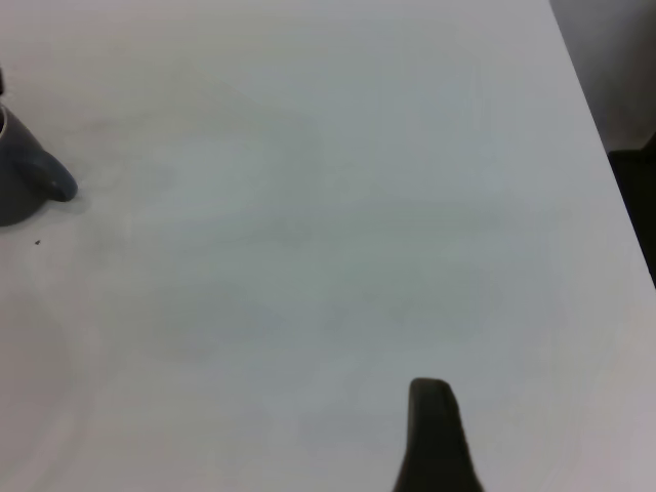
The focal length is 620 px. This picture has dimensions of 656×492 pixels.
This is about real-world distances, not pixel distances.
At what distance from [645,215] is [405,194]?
71.9 centimetres

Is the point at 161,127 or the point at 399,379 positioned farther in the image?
the point at 161,127

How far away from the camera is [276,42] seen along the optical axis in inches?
27.08

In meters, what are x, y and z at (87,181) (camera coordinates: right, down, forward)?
(-0.221, -0.065, 0.590)

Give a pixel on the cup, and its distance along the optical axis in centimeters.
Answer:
(15,174), 53.4 centimeters

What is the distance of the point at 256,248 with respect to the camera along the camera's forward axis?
0.554 metres

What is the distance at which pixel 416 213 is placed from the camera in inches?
22.59

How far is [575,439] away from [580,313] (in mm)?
107

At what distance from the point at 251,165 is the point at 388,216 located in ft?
0.466

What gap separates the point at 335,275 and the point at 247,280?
3.01 inches

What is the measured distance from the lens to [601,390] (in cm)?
49.1

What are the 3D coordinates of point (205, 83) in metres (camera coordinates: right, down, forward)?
(-0.122, -0.176, 0.656)

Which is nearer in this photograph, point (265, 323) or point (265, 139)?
point (265, 323)

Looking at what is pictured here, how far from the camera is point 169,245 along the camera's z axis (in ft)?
1.821

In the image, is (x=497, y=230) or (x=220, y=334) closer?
(x=220, y=334)

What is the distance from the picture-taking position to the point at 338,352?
0.505 metres

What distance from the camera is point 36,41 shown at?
2.251 ft

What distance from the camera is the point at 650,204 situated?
1124 millimetres
